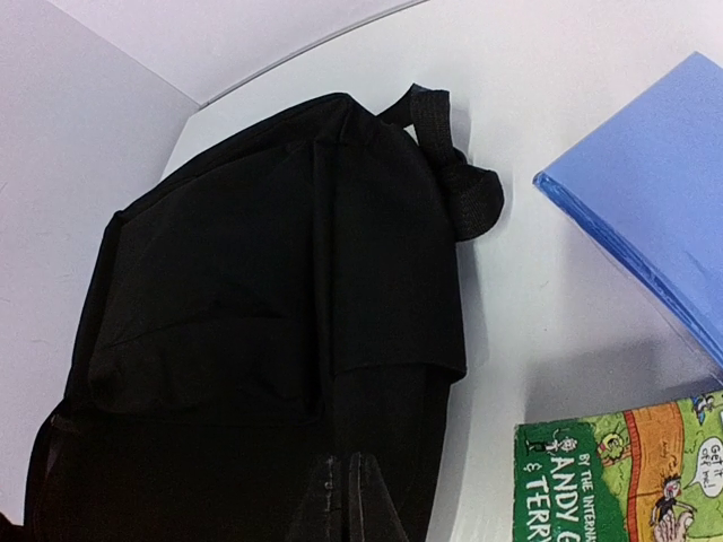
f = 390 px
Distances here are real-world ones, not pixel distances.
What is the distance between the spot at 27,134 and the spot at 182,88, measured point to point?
Around 31.5 cm
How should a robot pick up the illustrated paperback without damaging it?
Grip it gently across its closed thickness, so the cover and pages don't bend or tear.
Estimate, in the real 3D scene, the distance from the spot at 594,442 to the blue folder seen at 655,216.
Around 10.0 cm
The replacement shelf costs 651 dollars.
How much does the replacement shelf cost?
The replacement shelf costs 651 dollars.
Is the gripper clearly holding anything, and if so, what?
No, it isn't clearly holding anything, though its dark tips at the bottom edge are in front of the black fabric bag.
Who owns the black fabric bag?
I can't tell who owns it from the photo.
